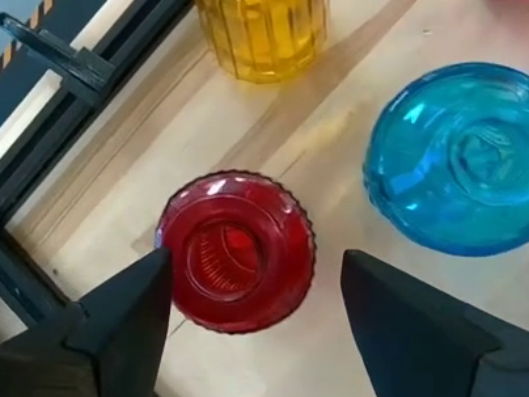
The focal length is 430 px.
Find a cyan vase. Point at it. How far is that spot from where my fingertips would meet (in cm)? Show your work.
Where the fingertips would meet: at (264, 268), depth ≈ 11.0 cm
Cyan vase: at (472, 153), depth ≈ 13.7 cm
Ahead = object depth − fingertip depth = 13.7 − 11.0 = 2.7 cm
Right of the fingertips ≈ 7.0 cm
Down from the fingertips ≈ -3.2 cm
Total distance = √(ahead² + right² + down²) = √(2.7² + 7.0² + (-3.2)²) = 8.2 cm
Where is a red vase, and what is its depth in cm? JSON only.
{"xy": [236, 250], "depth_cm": 10.6}
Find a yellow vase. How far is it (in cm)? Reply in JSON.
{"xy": [259, 11], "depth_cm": 16.4}
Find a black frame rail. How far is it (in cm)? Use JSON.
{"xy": [47, 147], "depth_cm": 24.9}
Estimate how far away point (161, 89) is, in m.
0.251
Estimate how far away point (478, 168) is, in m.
0.137
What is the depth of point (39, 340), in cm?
6.1
